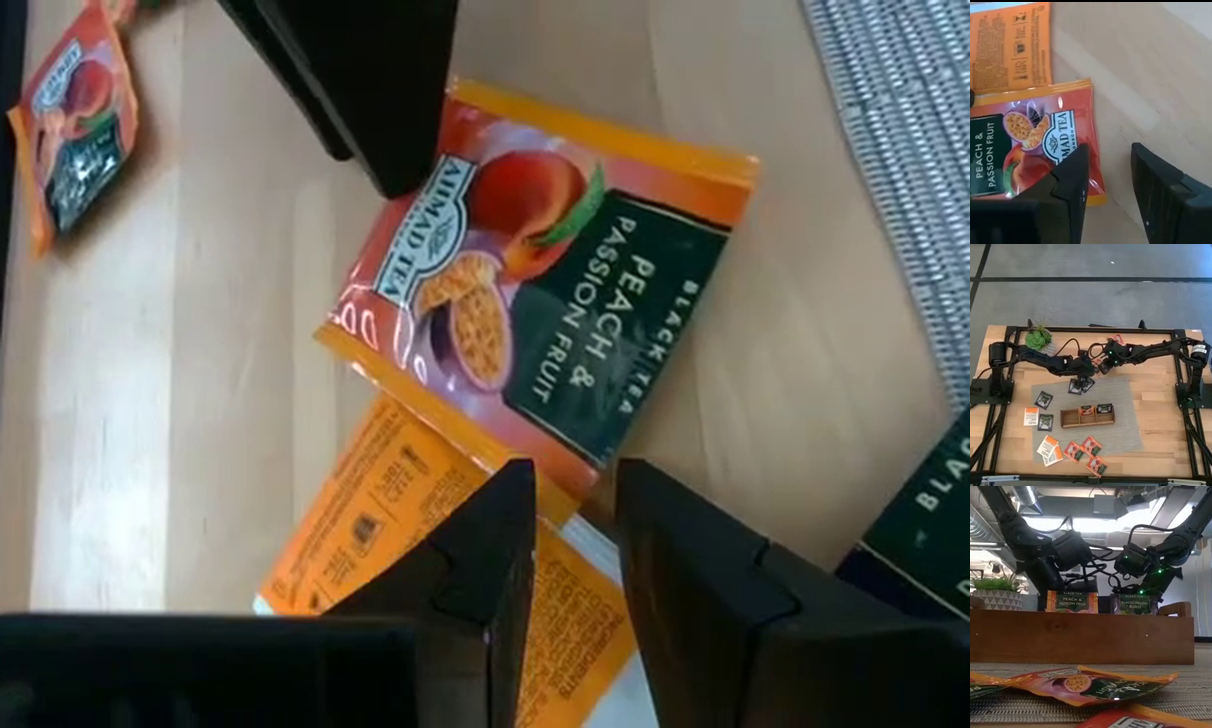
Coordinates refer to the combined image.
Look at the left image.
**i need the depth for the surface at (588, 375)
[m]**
0.11 metres

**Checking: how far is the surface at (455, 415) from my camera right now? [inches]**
5 inches

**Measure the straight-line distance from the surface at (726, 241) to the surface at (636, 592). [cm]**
6 centimetres

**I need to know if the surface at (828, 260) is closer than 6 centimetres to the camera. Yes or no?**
No

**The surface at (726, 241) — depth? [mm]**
103 millimetres

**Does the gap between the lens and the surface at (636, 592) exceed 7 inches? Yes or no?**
No

